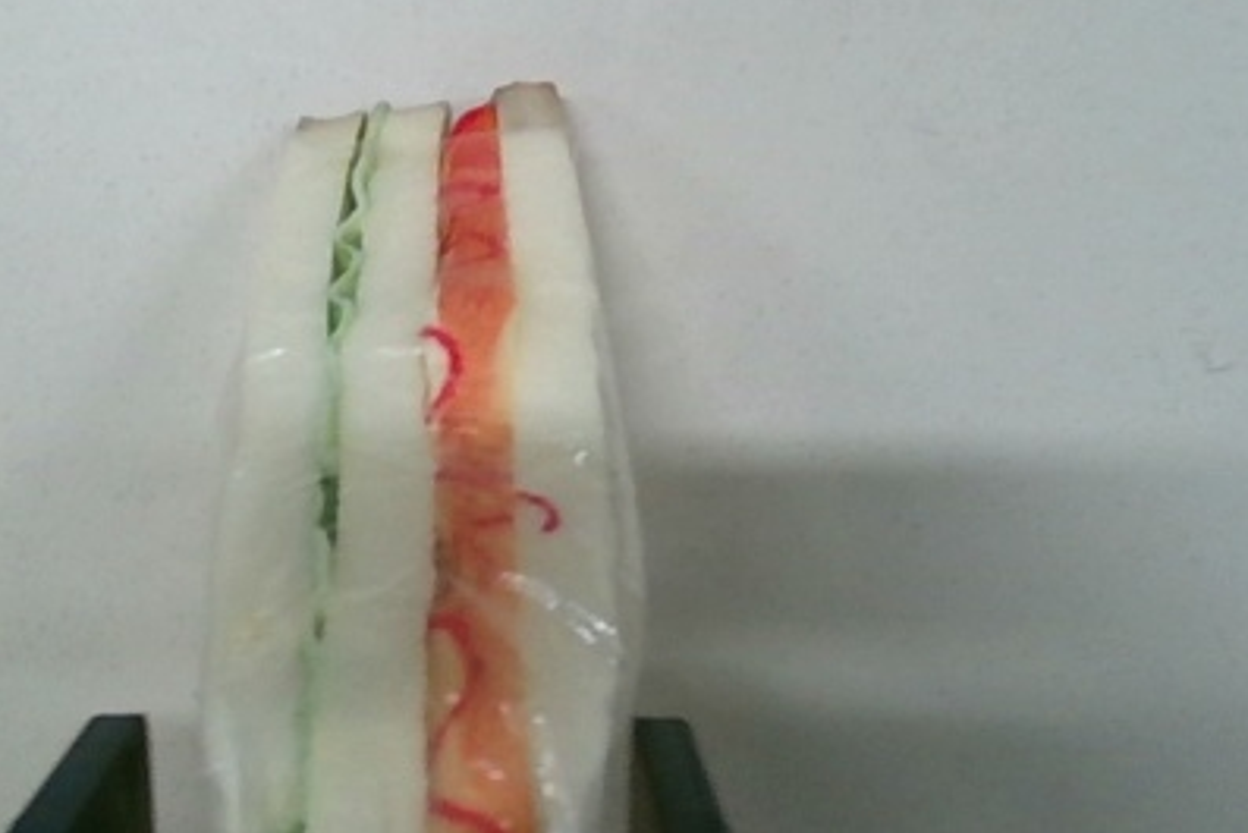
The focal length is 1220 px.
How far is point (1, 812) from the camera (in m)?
0.226
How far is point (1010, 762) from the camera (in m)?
0.223
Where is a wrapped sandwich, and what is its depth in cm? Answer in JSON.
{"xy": [413, 579], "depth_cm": 14.4}
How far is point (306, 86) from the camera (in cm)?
21.3
